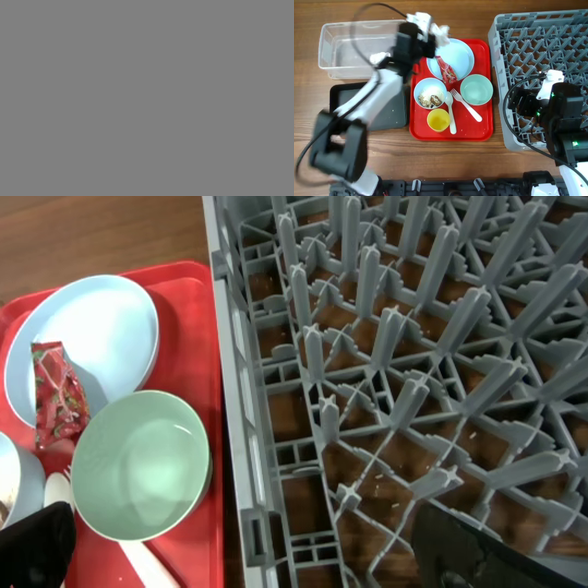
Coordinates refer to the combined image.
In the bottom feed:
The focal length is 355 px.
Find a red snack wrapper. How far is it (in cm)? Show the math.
Position in the image: (57, 397)
Edge pixels: (36, 398), (84, 396)
Size in pixels = √((84 − 36)² + (398 − 396)²) = 48 px
Physical size ≈ 4.7 cm
Depth = focal length × physical size / size in pixels = 355 × 4.7 / 48 = 34.8 cm
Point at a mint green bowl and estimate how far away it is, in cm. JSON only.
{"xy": [139, 463], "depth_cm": 32.4}
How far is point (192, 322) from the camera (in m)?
0.372
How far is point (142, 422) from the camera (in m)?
0.327
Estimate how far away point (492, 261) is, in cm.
27.8
